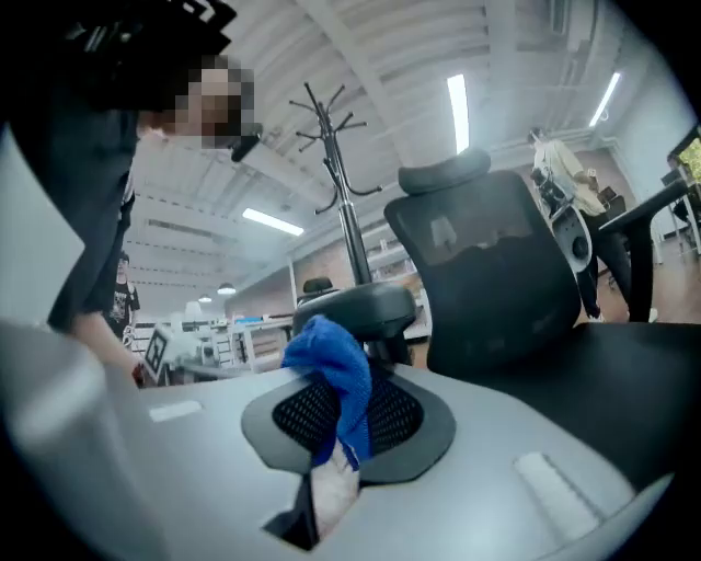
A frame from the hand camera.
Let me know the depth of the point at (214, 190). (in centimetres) roughly 205.7 centimetres
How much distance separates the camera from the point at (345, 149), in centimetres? roughly 220.2 centimetres
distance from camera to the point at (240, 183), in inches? roughly 85.4 inches
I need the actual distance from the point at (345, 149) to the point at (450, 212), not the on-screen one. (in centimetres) roughly 253.4 centimetres
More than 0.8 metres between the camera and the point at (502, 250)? no
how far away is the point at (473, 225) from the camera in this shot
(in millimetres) roughly 417 millimetres
